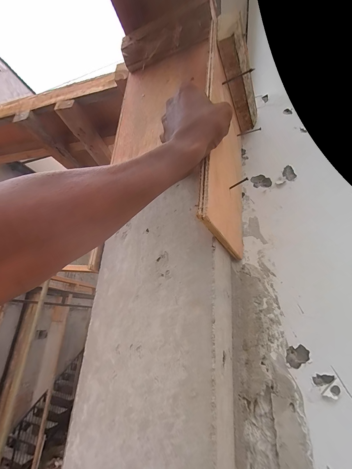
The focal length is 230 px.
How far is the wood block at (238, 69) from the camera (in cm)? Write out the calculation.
Endpoints: (226, 15), (250, 129)
Real size ~ 20.2 cm
Size in pixels = sqrt((250 - 226)**2 + (129 - 15)**2) = 116 px
Distance from the camera = focal length * real size / size in pixels = 230 * 20.2 / 116 = 40.1 cm
